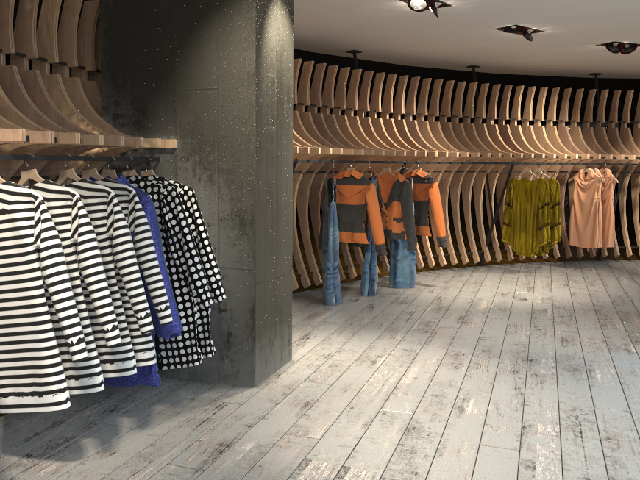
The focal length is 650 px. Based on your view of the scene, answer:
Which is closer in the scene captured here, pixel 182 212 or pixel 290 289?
pixel 182 212

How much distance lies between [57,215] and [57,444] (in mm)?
1163

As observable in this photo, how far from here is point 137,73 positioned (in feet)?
13.7

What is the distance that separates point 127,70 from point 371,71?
4.02 meters

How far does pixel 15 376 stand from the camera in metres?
2.94

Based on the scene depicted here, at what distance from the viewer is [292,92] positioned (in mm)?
4494

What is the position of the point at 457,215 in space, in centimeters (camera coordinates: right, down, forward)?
(187, -34, 881)

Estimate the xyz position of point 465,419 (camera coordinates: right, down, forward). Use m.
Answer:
(0.81, 0.99, 3.65)

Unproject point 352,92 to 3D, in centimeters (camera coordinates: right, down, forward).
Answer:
(38, -174, 763)

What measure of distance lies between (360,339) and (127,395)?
6.49 ft

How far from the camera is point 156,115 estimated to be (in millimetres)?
4162

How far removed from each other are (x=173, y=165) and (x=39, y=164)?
79cm

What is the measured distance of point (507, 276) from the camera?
324 inches

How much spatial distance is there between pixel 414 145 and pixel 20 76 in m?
5.01

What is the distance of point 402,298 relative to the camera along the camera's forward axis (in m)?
6.89

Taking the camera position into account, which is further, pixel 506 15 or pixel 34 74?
pixel 506 15

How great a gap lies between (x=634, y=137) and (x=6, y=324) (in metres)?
9.32

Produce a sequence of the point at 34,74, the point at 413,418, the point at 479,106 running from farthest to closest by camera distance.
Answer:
the point at 479,106
the point at 34,74
the point at 413,418

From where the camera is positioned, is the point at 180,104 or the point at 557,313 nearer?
the point at 180,104

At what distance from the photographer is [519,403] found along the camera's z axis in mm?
3891

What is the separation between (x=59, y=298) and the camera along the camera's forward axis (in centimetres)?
279

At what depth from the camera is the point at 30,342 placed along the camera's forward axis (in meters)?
2.90

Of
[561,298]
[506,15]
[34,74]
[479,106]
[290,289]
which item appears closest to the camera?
[34,74]
